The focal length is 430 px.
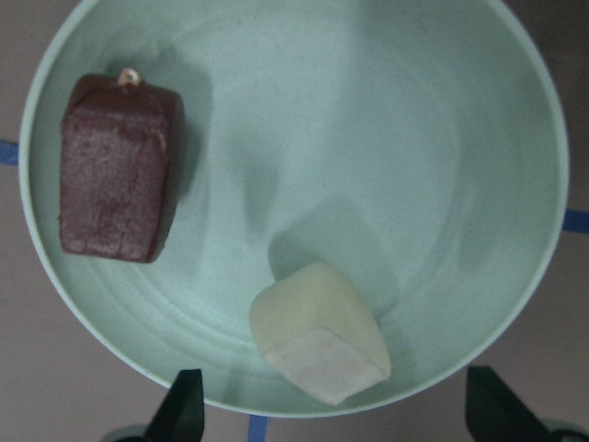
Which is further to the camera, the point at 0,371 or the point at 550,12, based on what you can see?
the point at 0,371

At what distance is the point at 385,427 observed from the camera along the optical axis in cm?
24.6

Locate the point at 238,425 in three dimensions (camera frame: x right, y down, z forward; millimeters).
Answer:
(-32, 118, 249)

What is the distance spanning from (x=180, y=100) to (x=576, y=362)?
22.9 cm

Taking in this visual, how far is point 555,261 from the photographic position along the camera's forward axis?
19.4 centimetres

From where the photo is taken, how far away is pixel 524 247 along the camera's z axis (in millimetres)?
168

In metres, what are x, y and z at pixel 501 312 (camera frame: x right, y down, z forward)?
(0.086, 0.038, 0.178)

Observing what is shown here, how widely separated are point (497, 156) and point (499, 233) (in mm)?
32

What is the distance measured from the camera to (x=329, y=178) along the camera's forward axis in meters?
0.176

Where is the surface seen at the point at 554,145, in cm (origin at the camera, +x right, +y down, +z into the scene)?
(8.9, -2.6, 14.6)

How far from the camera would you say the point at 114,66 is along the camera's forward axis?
150mm

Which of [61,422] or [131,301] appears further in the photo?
[61,422]

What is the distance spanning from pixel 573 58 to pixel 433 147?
0.058m

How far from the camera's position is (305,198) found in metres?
0.180

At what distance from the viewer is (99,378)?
23.4 centimetres

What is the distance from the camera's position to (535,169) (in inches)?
6.10

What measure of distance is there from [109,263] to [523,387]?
0.218 m

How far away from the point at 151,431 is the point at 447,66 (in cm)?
14.6

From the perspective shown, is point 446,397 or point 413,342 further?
point 446,397

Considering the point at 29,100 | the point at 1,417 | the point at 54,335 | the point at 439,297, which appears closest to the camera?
the point at 29,100

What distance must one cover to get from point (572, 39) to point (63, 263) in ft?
0.687

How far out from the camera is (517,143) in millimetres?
155

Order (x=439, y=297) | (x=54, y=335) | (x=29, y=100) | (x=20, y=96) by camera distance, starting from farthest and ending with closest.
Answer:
(x=54, y=335), (x=439, y=297), (x=20, y=96), (x=29, y=100)
